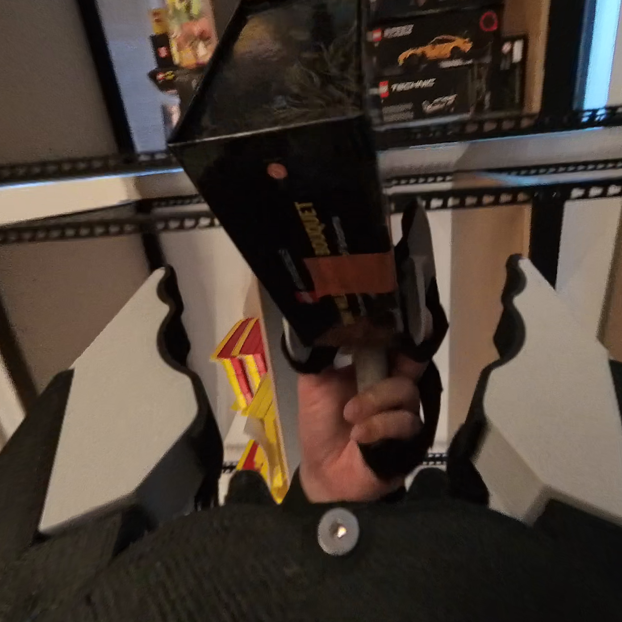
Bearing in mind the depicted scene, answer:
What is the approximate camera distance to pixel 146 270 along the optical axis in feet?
4.53

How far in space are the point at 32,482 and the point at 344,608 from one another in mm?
55

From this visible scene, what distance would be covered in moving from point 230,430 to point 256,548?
70.43 inches

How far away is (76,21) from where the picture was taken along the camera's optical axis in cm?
107.7

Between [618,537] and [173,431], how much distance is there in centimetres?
7.5

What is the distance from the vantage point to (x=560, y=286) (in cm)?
122.7

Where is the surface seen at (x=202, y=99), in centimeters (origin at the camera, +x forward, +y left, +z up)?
(12.5, 3.7, 7.5)

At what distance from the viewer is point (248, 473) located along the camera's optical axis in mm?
66

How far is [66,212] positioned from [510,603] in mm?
1263

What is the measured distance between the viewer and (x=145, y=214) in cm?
70.3

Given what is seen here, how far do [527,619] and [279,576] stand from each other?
0.03 metres

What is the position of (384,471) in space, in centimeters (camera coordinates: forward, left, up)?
(21.8, -4.5, -9.3)

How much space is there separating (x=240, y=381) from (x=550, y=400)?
3.961 feet

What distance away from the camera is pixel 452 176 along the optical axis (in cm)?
111.1

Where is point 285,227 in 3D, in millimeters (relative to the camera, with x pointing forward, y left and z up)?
(141, 9, 34)

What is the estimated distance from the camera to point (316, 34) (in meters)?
0.12

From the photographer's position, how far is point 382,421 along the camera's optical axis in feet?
0.69

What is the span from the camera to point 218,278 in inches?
55.93
